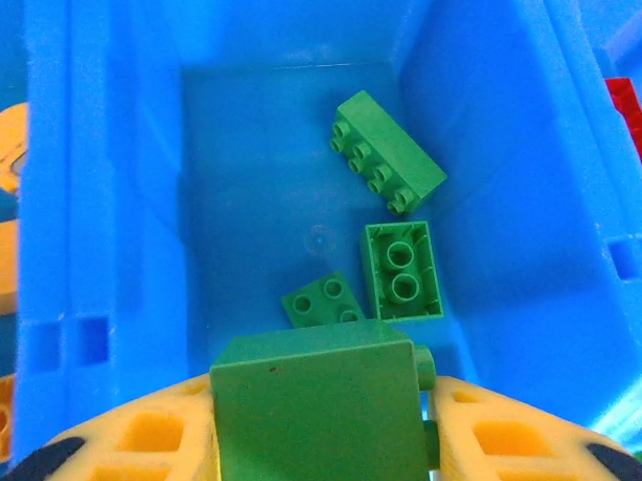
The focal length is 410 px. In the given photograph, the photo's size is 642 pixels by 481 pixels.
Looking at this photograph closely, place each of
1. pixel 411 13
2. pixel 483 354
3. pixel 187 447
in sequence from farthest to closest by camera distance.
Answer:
pixel 411 13, pixel 483 354, pixel 187 447

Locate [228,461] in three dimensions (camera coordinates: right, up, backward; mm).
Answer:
(-17, -42, -77)

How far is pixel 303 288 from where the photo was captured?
195mm

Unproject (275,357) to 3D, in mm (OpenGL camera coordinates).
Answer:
(-9, -22, -79)

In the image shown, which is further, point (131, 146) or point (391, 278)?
point (391, 278)

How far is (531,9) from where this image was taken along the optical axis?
0.137 m

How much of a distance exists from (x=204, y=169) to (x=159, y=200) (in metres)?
0.073

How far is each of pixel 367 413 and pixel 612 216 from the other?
3.72 inches

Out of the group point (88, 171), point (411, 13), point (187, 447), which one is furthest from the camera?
point (411, 13)

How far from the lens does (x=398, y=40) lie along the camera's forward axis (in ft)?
0.759

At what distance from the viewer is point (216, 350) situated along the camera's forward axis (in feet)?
0.661

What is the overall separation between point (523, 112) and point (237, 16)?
0.480 feet

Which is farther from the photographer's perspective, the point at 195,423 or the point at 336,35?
the point at 336,35

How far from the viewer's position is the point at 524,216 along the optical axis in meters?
0.145

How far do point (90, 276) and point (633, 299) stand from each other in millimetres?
142

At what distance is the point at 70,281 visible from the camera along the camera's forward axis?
0.326 ft

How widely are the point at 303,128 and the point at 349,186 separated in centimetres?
4.4

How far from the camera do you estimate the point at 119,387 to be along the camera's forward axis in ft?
0.316

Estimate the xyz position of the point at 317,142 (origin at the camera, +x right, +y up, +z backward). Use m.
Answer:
(-0.002, 0.056, -0.237)

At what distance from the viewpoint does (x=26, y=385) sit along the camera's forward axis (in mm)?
92

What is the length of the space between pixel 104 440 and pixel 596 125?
0.495 feet

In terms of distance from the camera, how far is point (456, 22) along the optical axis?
177 millimetres

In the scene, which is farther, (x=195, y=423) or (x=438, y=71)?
(x=438, y=71)
